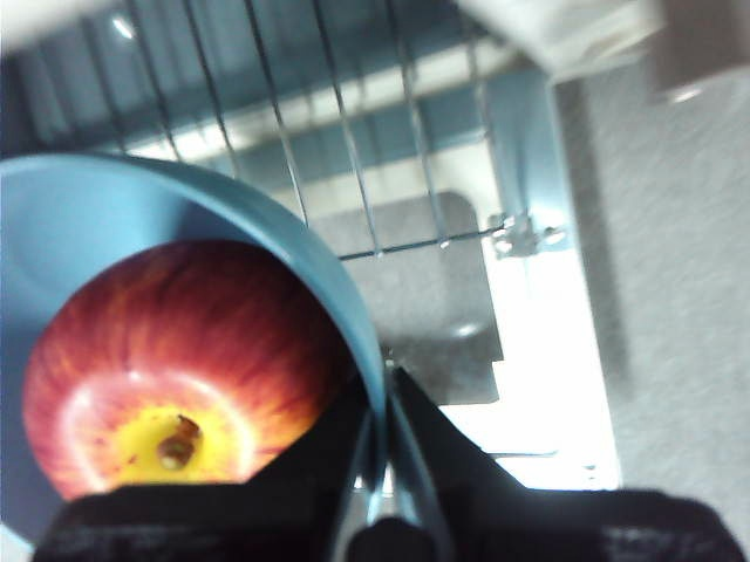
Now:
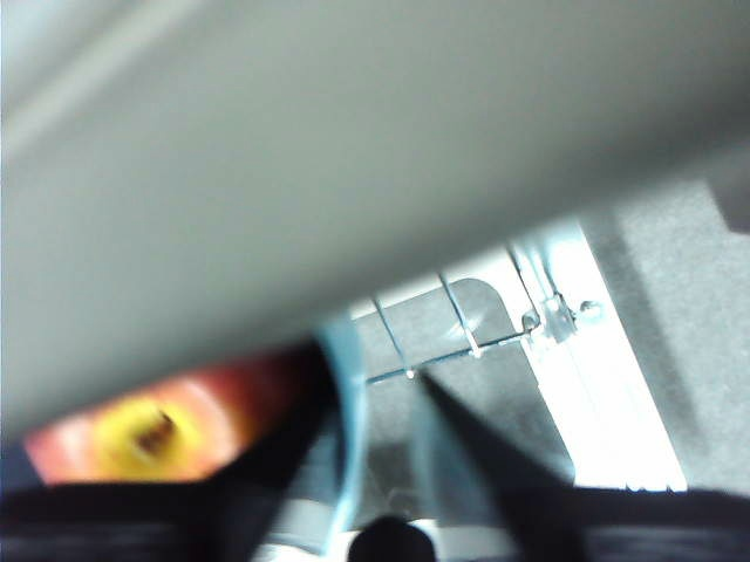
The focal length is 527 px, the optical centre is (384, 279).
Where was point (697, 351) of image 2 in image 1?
[643, 304]
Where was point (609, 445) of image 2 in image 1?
[546, 378]
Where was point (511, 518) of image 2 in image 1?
on the gripper
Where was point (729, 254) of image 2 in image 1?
[691, 218]
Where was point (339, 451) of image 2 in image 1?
on the gripper
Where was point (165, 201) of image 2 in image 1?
out of view
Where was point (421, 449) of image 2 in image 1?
on the gripper
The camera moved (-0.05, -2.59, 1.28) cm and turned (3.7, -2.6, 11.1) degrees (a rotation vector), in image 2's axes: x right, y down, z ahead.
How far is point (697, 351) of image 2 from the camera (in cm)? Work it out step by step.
Same point in image 1: (643, 304)
Lens distortion: small
Without the rotation = (643, 304) rotated by (-3.7, 2.6, -11.1) degrees = (677, 285)
Disparity in y = 285 - 351 = -66 px
Pixels from centre = 285 - 279 = 6 px
Depth = (focal length · move down - pixels from centre · move ahead) / disparity = (527 · (-2.59) - 6 · 1.28) / (-66) = (-1364.93 - 7.68) / (-66) = -1372.61 / (-66) = 20.8 cm
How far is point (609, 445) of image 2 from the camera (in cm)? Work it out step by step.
Same point in image 1: (546, 378)
Lens distortion: small
Without the rotation = (546, 378) rotated by (-3.7, 2.6, -11.1) degrees = (595, 379)
Disparity in y = 379 - 445 = -66 px
Pixels from centre = 379 - 279 = 100 px
Depth = (focal length · move down - pixels from centre · move ahead) / disparity = (527 · (-2.59) - 100 · 1.28) / (-66) = (-1364.93 - 128) / (-66) = -1492.93 / (-66) = 22.6 cm
